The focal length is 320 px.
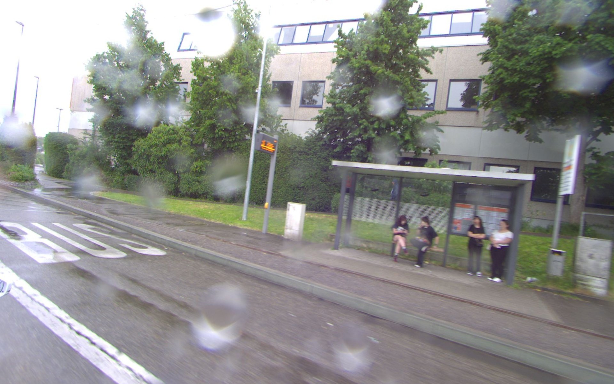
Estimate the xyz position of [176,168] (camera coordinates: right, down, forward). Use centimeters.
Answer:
(-846, -198, 2021)

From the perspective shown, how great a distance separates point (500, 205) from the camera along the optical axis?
8333 millimetres

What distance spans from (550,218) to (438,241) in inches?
486

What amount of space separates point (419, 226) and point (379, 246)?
1667 millimetres

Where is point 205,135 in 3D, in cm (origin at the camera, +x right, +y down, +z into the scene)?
(-641, -391, 1960)

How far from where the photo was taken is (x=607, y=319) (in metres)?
5.92

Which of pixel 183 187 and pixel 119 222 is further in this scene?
pixel 183 187

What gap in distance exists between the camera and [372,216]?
9926 millimetres

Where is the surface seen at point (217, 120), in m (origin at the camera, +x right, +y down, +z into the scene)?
(-5.37, -4.57, 18.66)

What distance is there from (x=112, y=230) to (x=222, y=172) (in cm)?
1251

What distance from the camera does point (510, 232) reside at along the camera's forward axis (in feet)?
25.8

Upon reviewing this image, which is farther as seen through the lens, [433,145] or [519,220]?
[433,145]

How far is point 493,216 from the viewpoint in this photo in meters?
8.44

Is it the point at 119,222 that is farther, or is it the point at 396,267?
the point at 119,222

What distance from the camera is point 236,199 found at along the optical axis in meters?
19.3

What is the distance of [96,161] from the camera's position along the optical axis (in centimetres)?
2398

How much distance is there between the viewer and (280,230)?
37.9 feet

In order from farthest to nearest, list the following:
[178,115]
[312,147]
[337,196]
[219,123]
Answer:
1. [178,115]
2. [219,123]
3. [312,147]
4. [337,196]

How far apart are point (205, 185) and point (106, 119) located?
28.0 feet

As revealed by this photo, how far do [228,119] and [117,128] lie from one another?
1044 centimetres

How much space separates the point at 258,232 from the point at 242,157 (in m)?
8.50

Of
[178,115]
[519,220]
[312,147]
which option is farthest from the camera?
[178,115]

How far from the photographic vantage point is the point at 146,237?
8.04 m
